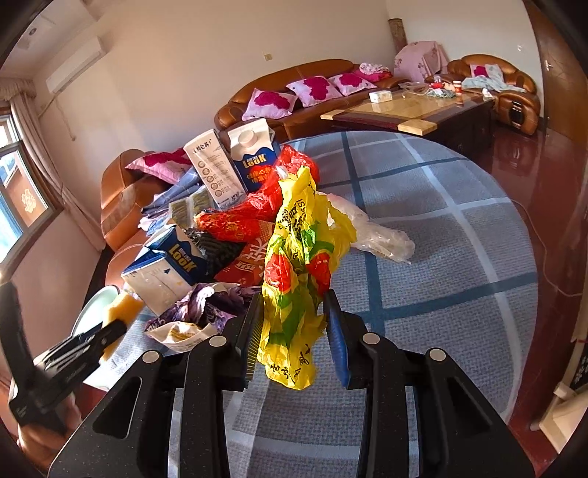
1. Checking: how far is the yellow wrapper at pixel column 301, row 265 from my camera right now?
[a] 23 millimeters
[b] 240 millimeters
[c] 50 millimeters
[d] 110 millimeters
d
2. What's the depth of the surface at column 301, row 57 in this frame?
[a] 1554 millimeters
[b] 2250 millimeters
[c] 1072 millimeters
b
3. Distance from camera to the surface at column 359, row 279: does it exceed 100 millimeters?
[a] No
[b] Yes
b
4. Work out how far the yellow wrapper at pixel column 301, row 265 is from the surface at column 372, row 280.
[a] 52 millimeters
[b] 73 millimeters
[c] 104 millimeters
c
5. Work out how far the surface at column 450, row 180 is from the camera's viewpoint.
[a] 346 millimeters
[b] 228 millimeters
b
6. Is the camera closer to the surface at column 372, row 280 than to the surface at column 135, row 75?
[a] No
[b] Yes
b
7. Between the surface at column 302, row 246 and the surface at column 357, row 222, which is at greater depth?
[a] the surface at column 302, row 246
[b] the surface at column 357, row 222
b
